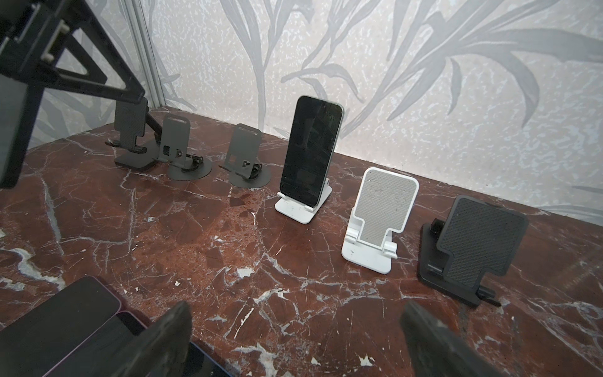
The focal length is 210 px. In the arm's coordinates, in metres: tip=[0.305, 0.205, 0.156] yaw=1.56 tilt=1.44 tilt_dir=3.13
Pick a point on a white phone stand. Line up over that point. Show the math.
White phone stand: pixel (388, 191)
Spot straight below the gripper: below the picture
Error right in the picture: about 0.119 m
Error up in the picture: about 0.173 m
Picture right, in the arm's axes = (cos(yaw), sin(yaw)) = (cos(1.56), sin(1.56)) = (0.011, 1.000)
Picture up, in the arm's axes = (-sin(yaw), cos(yaw)) = (-1.000, 0.011)
Move = error right * picture right + error up * picture up = 0.119 * (0.011, 1.000) + 0.173 * (-1.000, 0.011) = (-0.172, 0.121) m
Goal = tip + move = (0.305, 0.205) + (-0.172, 0.121) = (0.133, 0.326) m
Distance to move = sqrt((-0.172)^2 + 0.121^2) = 0.210 m
Lined up before the move (within 0.02 m)? 0.210 >= 0.02, so no
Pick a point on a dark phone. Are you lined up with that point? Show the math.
Dark phone: pixel (53, 329)
Spot straight below the gripper: below the picture
Error right in the picture: about -0.227 m
Error up in the picture: about 0.045 m
Picture right, in the arm's axes = (cos(yaw), sin(yaw)) = (cos(1.56), sin(1.56)) = (0.011, 1.000)
Picture up, in the arm's axes = (-sin(yaw), cos(yaw)) = (-1.000, 0.011)
Move = error right * picture right + error up * picture up = -0.227 * (0.011, 1.000) + 0.045 * (-1.000, 0.011) = (-0.047, -0.227) m
Goal = tip + move = (0.305, 0.205) + (-0.047, -0.227) = (0.258, -0.022) m
Distance to move = sqrt((-0.047)^2 + (-0.227)^2) = 0.232 m
Lined up (within 0.02 m)? 0.232 >= 0.02, so no
